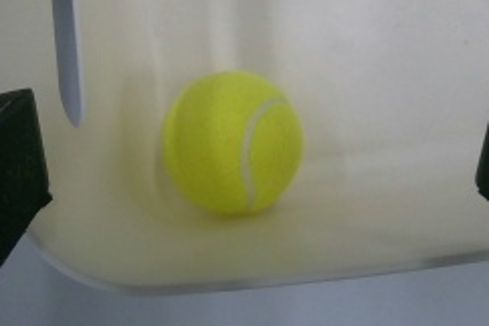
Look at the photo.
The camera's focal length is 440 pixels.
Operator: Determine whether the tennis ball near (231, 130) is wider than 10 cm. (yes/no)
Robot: no
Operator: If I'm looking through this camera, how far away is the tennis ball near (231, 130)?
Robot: 21.3 cm
